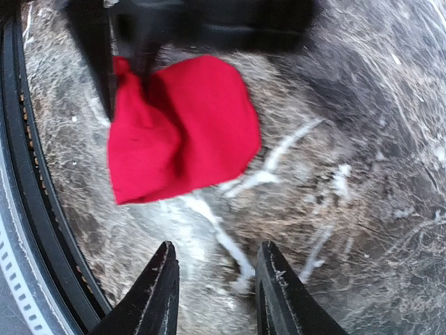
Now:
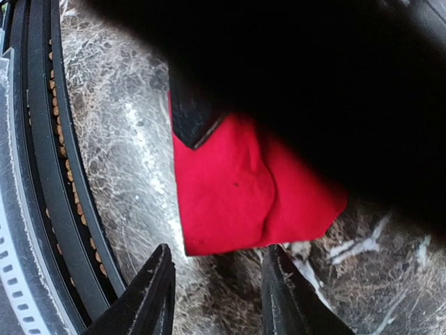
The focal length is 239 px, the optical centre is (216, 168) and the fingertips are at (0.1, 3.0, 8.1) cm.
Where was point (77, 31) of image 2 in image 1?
[34, 54]
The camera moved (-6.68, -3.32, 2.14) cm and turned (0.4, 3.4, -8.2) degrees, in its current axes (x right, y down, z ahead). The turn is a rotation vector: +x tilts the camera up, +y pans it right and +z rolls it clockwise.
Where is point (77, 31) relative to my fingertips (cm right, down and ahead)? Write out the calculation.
Match in image 1: (34, 54)
Lens distortion: too large to triangulate
Depth ≈ 14.5 cm
Right of the camera ≈ -11.0 cm
Down from the camera ≈ -10.8 cm
From the fingertips = (right, down, depth) - fingertips = (-11.0, -10.8, 14.5) - (0.1, 3.0, 8.1) = (-11.1, -13.8, 6.4) cm
Between the fingers? no
